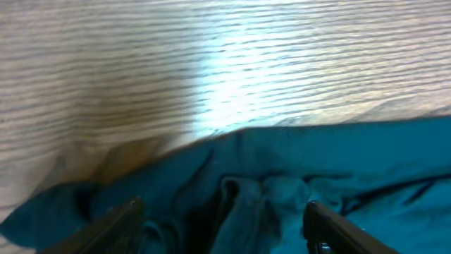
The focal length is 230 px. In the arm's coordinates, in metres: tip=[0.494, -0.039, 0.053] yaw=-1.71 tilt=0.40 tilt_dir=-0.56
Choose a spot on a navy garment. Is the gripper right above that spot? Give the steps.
Navy garment: at (226, 191)
Going straight down, the gripper lands at: (210, 171)
Error right in the image: about 0.011 m
Error up in the image: about -0.014 m
Image right, in the arm's axes = (cos(yaw), sin(yaw)) = (cos(-1.71), sin(-1.71)) = (-0.139, -0.990)
Image up, in the arm's axes = (-sin(yaw), cos(yaw)) = (0.990, -0.139)
Move = error right * image right + error up * image up = 0.011 * (-0.139, -0.990) + (-0.014) * (0.990, -0.139) = (-0.015, -0.009) m
New position = tip + move = (0.494, -0.039) + (-0.015, -0.009) = (0.479, -0.048) m
Distance to move = sqrt((-0.015)^2 + (-0.009)^2) = 0.017 m
Lined up (within 0.02 m)? 0.017 < 0.02, so yes
